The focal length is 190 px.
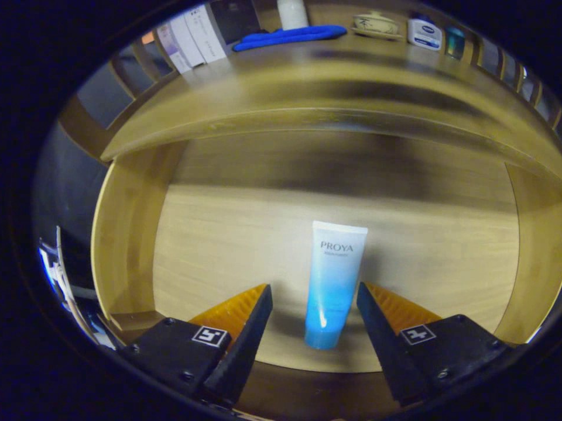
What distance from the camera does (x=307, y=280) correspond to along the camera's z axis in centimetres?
16.0

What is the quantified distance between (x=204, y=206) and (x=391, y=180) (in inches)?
8.21

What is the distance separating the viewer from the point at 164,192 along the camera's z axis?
0.769 feet

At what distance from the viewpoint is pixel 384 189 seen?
16.3 cm

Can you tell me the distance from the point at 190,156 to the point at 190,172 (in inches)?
1.33

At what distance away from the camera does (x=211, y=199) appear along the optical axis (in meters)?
0.211

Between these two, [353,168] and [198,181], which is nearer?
[353,168]

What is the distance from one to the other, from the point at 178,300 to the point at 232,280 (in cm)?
9.4

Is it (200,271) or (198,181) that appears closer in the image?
(200,271)

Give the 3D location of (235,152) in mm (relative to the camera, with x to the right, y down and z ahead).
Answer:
(-60, -83, 225)

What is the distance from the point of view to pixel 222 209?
0.203 metres

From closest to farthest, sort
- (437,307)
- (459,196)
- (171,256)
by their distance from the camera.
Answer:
(437,307) < (459,196) < (171,256)

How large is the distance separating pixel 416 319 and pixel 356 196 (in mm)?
135

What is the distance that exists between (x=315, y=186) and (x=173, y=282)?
21.5cm

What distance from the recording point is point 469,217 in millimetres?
122

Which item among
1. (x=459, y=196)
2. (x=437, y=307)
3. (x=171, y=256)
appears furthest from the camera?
(x=171, y=256)

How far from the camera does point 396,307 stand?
8.5cm

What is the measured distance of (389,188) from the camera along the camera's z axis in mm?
162

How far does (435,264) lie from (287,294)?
146mm

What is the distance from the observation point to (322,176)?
0.185 meters

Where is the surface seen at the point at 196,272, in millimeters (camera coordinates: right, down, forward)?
(-99, 78, 187)

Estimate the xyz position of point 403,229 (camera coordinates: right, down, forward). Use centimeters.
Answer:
(11.2, 2.0, 14.7)

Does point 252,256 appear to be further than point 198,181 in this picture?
No
